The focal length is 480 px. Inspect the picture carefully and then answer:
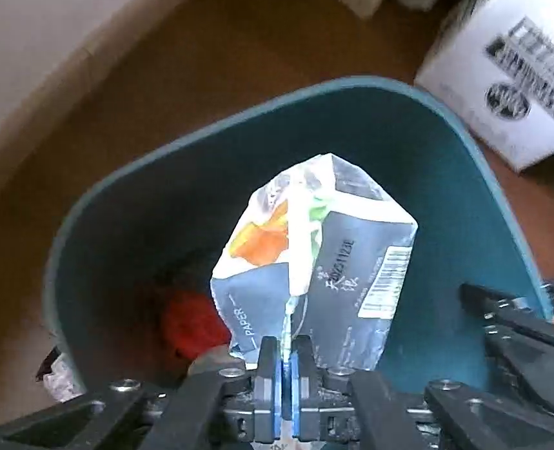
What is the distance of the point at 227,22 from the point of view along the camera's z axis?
1.959ft

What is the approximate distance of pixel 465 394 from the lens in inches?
3.45

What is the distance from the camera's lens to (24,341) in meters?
0.445

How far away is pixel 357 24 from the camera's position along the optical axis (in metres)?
0.656

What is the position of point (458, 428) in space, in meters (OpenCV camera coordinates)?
(0.031, 0.035, 0.074)

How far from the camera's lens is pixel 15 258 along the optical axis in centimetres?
46.2

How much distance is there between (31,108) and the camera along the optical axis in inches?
17.39

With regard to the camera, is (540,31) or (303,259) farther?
(540,31)

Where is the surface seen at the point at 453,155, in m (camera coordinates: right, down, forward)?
(0.095, -0.038, 0.248)

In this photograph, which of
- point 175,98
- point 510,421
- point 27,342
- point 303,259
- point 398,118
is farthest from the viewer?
point 175,98

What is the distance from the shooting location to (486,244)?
0.252 m

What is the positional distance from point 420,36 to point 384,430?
0.723 metres

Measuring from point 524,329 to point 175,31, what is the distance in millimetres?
532

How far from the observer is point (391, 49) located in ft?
2.171

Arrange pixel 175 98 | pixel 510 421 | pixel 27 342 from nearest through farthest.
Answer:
pixel 510 421 → pixel 27 342 → pixel 175 98

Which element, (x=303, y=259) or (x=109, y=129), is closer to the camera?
(x=303, y=259)

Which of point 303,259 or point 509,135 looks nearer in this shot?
point 303,259

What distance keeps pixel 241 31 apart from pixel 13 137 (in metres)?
0.320

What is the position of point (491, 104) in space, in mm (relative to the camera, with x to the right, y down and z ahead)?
(290, -166, 598)

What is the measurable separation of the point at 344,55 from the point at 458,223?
434 millimetres

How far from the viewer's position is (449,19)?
653mm

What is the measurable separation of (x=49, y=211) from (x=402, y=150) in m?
0.380

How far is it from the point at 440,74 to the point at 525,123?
0.136 metres
